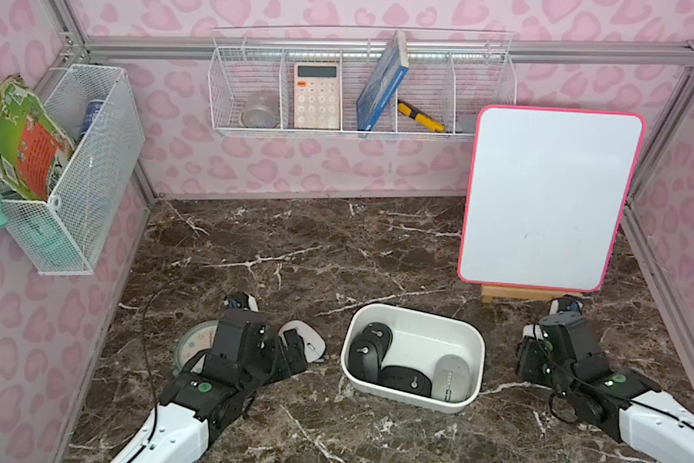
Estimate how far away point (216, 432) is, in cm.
59.1
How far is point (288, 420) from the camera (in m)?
0.889
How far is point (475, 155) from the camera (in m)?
0.901
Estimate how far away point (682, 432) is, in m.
0.531
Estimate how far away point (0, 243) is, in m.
0.790
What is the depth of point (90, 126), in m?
0.801
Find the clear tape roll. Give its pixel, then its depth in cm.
(255, 117), 99.2 cm
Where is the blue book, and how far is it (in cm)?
(375, 98), 92.7 cm
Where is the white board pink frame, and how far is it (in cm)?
(546, 199), 92.7 cm
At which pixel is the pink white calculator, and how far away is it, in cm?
(317, 90), 96.6 cm
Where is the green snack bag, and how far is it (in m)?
(27, 144), 0.751 m
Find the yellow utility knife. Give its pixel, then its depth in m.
(425, 121), 0.998 m
